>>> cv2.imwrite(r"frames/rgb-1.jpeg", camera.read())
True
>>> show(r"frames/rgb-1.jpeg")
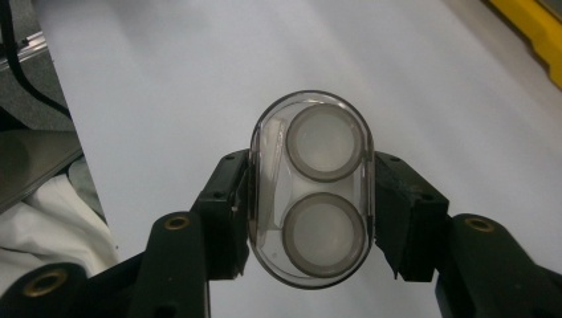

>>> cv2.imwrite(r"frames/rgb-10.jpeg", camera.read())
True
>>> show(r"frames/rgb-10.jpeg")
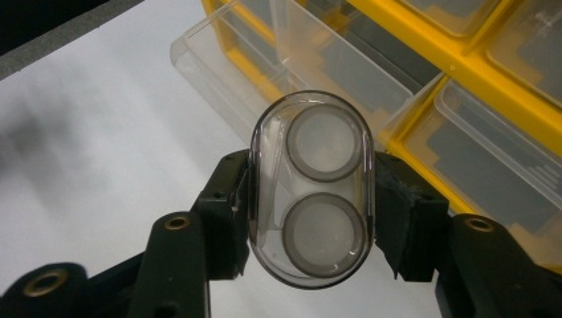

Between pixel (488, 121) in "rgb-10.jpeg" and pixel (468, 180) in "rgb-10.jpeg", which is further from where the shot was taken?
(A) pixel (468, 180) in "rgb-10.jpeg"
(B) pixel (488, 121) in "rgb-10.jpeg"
A
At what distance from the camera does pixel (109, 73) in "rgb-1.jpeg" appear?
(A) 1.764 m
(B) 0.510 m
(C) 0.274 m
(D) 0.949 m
C
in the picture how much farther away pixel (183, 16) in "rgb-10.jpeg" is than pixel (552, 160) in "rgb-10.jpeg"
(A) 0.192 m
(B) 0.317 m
B
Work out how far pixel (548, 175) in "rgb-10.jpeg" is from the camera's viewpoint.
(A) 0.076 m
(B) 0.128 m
B
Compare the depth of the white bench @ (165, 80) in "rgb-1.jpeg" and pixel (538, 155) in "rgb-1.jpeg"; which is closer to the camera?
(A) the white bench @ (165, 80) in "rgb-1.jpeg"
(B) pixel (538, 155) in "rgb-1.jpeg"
B
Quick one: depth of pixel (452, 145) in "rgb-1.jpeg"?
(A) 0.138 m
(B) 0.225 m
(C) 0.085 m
B
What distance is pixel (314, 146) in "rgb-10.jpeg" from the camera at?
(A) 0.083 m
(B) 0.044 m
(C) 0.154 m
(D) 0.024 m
A
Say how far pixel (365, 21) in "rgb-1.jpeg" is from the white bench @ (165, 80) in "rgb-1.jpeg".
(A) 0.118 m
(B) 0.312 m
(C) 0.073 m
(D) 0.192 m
D
